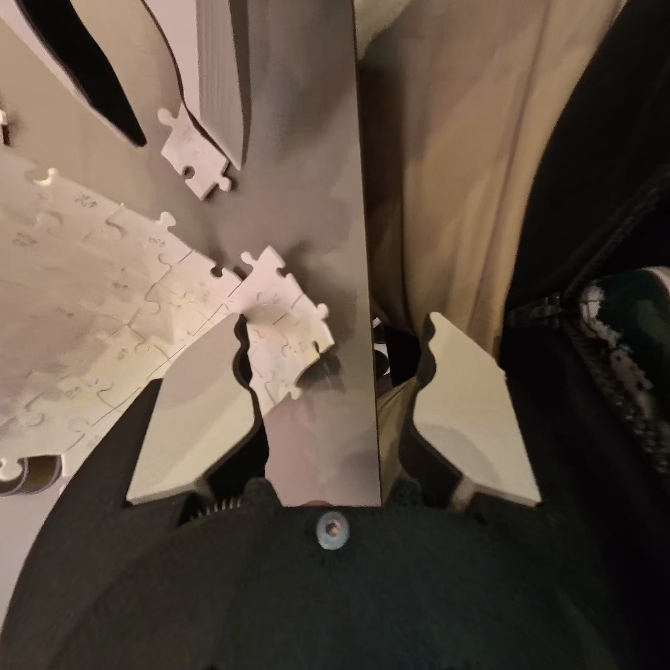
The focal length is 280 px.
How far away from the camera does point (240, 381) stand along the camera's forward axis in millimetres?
88

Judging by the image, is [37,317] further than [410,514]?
Yes

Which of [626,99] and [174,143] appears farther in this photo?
[174,143]

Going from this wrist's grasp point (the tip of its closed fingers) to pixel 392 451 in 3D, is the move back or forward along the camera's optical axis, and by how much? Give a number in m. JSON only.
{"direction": "forward", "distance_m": 0.024}

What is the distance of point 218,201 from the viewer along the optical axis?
0.131 metres

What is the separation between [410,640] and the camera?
1.50 inches

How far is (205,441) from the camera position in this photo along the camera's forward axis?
0.223 ft

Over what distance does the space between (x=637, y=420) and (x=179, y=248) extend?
17.2 cm

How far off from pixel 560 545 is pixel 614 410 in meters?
0.059

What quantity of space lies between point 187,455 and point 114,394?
0.084m

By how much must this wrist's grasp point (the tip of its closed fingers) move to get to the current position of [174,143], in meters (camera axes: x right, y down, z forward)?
(-0.072, -0.075, -0.017)

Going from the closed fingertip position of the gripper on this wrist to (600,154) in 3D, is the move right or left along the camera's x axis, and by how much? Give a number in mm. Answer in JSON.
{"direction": "right", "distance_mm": 89}

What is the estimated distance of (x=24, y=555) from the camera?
213 millimetres

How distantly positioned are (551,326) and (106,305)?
0.178 metres

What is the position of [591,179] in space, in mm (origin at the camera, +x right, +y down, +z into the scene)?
(88, -53, 96)

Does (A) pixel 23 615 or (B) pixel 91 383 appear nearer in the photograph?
(A) pixel 23 615

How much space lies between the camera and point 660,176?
0.245ft

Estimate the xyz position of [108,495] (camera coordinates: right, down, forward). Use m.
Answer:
(-0.047, 0.033, 0.058)

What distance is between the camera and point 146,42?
119 millimetres

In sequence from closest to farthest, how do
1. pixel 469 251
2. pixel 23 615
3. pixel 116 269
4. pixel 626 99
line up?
pixel 23 615 → pixel 626 99 → pixel 116 269 → pixel 469 251

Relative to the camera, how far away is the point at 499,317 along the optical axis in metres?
0.133

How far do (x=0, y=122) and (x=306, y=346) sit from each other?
17.7cm

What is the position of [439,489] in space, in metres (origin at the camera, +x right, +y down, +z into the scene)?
(0.025, 0.036, 0.066)

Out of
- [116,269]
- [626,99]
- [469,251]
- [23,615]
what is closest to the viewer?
[23,615]

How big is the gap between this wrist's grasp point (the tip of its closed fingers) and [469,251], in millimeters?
81

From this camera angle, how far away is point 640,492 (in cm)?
7.9
